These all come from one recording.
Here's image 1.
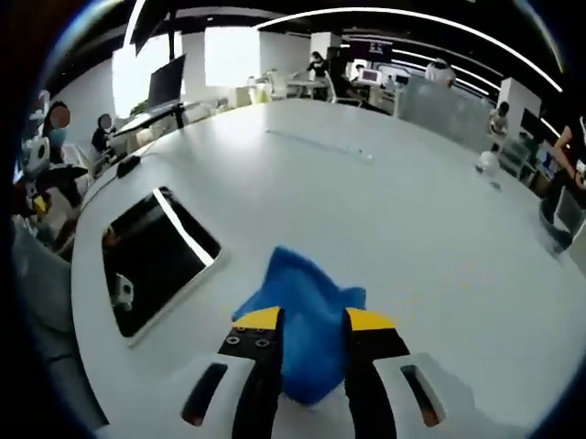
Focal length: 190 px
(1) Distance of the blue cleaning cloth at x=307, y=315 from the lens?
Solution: 0.120 meters
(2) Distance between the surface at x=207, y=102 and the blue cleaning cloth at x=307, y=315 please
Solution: 5.432 meters
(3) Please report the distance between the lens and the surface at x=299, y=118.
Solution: 0.592 meters
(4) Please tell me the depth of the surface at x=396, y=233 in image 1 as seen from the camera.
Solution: 0.213 meters
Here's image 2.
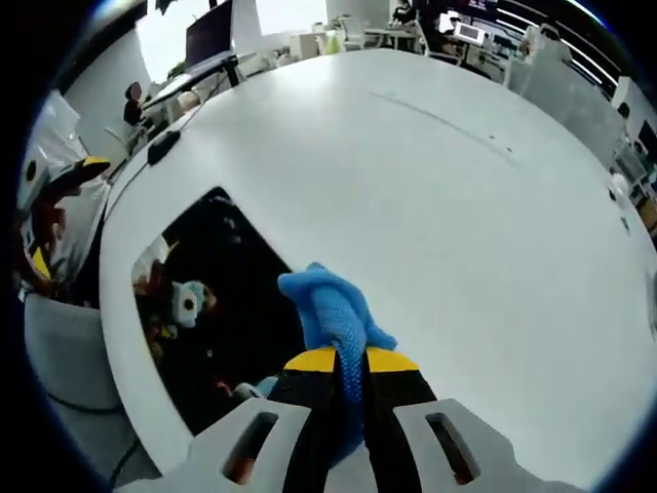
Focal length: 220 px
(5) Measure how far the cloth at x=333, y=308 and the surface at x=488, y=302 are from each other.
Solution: 0.119 meters
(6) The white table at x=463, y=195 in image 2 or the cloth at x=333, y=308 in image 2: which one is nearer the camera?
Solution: the cloth
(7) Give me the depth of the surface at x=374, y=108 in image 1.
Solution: 1.885 meters
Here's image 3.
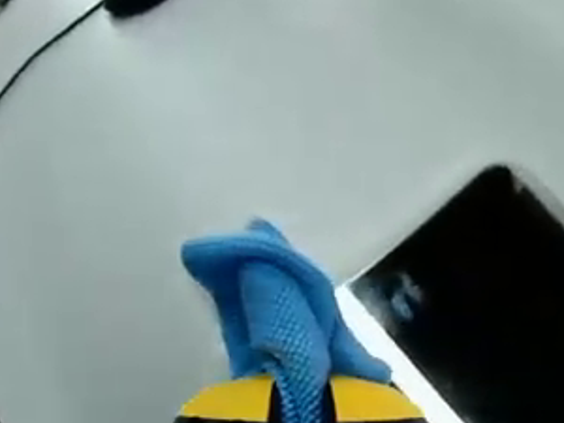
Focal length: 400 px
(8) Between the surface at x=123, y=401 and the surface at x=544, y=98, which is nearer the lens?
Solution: the surface at x=123, y=401
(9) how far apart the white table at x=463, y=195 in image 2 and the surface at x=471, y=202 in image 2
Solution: 0.011 meters
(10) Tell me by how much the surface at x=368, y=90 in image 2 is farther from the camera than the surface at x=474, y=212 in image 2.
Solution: 0.149 meters
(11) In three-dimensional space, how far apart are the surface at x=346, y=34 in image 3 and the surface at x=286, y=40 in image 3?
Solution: 0.037 meters
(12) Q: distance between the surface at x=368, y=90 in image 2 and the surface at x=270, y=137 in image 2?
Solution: 0.218 meters
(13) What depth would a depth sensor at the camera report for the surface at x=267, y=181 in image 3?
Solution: 0.181 meters
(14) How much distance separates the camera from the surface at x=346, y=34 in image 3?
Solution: 0.225 meters
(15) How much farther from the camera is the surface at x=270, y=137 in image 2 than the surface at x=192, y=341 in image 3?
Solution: 0.109 meters
